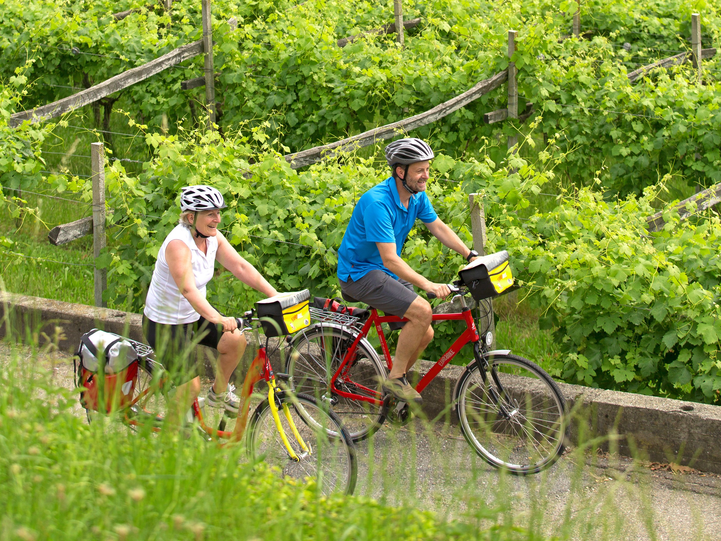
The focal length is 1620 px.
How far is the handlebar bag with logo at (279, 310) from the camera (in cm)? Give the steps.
Edges: (257, 316), (308, 305)
Physical size: about 26.4 cm
Size in pixels = sqrt((308 - 257)^2 + (316 - 305)^2) = 52 px
Depth = focal length * physical size / size in pixels = 1620 * 26.4 / 52 = 822.5 cm
